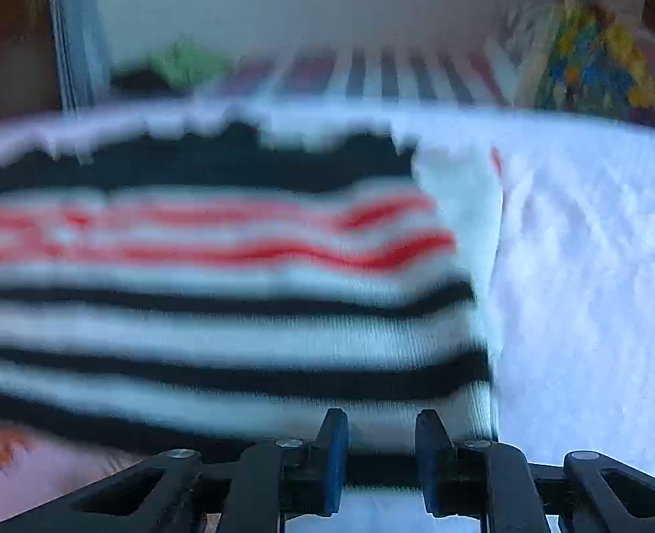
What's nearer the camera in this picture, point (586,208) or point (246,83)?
point (586,208)
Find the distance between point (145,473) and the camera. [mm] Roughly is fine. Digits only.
79
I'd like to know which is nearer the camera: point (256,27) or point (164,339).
point (164,339)
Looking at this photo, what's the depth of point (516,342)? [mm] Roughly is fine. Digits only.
180
